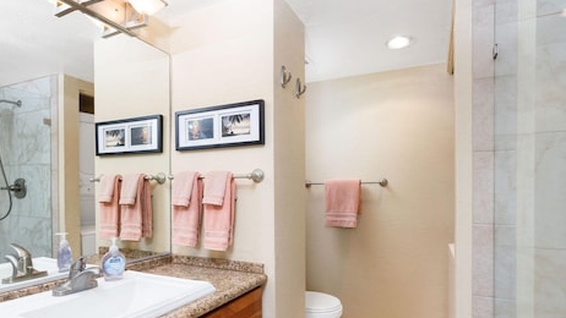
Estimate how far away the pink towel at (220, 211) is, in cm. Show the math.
Edges: (220, 171), (216, 252)
Actual span ≈ 38.4 cm
Span in pixels = sqrt((220 - 216)^2 + (252 - 171)^2) = 81 px
Focal length ≈ 330 px
Distance = focal length * actual span / span in pixels = 330 * 38.4 / 81 = 156.4 cm
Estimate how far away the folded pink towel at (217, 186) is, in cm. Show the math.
Edges: (217, 170), (217, 206)
Actual span ≈ 16.8 cm
Span in pixels = 206 - 170 = 36 px
Distance = focal length * actual span / span in pixels = 330 * 16.8 / 36 = 154.0 cm
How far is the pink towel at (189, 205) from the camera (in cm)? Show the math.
Edges: (187, 171), (187, 247)
Actual span ≈ 38.0 cm
Span in pixels = 247 - 171 = 76 px
Distance = focal length * actual span / span in pixels = 330 * 38.0 / 76 = 165.0 cm
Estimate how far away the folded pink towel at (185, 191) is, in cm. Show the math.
Edges: (187, 171), (177, 206)
Actual span ≈ 18.4 cm
Span in pixels = sqrt((187 - 177)^2 + (206 - 171)^2) = 36 px
Distance = focal length * actual span / span in pixels = 330 * 18.4 / 36 = 168.7 cm
